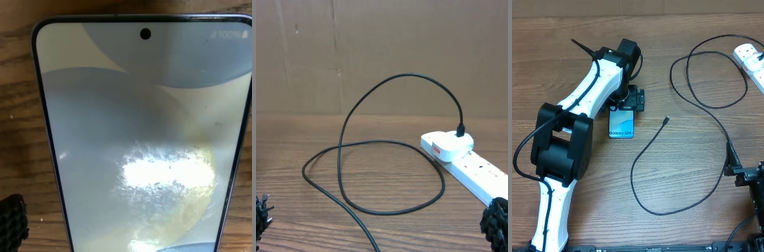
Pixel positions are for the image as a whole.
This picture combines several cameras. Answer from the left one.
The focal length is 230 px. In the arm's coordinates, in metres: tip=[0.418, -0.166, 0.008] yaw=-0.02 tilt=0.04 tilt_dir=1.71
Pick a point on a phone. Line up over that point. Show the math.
Phone: pixel (147, 141)
Where the gripper would land: (135, 198)
Error right in the picture ≈ 0.004 m
Error up in the picture ≈ 0.028 m
Picture right, in the arm's axes = (cos(yaw), sin(yaw)) = (cos(-0.02), sin(-0.02)) = (1.000, -0.020)
Picture up, in the arm's axes = (-sin(yaw), cos(yaw)) = (0.020, 1.000)
Move = error right × picture right + error up × picture up = 0.004 × (1.000, -0.020) + 0.028 × (0.020, 1.000) = (0.005, 0.028) m
Goal = tip + move = (0.418, -0.166) + (0.005, 0.028) = (0.423, -0.138) m
Length of the move = √(0.005² + 0.028²) = 0.028 m
Lined up before moving (within 0.02 m)? 0.028 ≥ 0.02, so no
